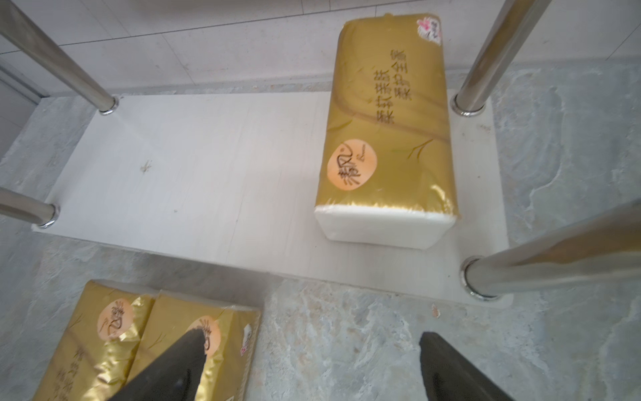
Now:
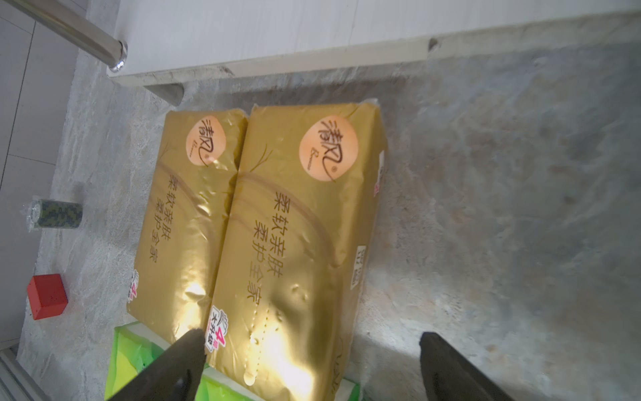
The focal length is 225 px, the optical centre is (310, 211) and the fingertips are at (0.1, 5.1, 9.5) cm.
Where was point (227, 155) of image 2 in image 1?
[133, 329]
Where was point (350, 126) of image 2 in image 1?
[216, 325]
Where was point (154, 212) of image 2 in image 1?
[54, 379]
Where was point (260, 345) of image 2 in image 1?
out of view
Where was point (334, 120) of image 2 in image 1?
[207, 320]
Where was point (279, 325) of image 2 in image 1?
out of view
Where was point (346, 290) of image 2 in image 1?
out of view
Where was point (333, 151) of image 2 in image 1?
[204, 342]
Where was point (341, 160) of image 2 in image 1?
[209, 348]
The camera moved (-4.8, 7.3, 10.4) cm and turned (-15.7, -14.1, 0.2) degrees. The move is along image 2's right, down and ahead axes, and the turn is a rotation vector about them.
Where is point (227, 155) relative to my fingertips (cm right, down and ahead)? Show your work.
In image 1: (133, 329)
Lens distortion: small, but non-square pixels can throw off triangulation
Depth by eye ≈ 15.3 cm
Right of the camera ≈ -5.6 cm
Down from the camera ≈ -3.6 cm
From the fingertips = (right, down, depth) - fingertips = (-5.6, -3.6, 15.3) - (0.1, 5.1, 9.5) = (-5.7, -8.7, 5.8) cm
Between the fingers? no
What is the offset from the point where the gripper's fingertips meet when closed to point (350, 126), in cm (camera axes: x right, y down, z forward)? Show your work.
In image 1: (216, 325)
Lens distortion: small, but non-square pixels can throw off triangulation
Depth by eye ≈ 11.6 cm
Right of the camera ≈ 2.1 cm
Down from the camera ≈ -4.1 cm
From the fingertips = (right, down, depth) - fingertips = (2.1, -4.1, 11.6) - (0.1, 5.1, 9.5) = (2.0, -9.2, 2.1) cm
Between the fingers? no
